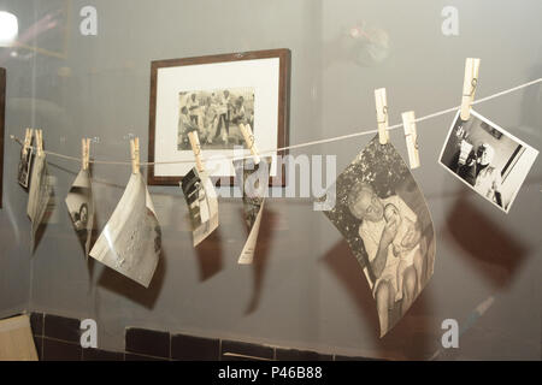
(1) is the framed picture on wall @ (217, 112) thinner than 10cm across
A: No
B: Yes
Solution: A
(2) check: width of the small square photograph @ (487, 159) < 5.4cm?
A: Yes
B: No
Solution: B
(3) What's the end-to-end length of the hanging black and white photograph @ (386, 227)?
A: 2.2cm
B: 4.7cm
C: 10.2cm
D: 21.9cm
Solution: D
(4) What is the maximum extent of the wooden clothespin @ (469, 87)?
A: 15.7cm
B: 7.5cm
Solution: B
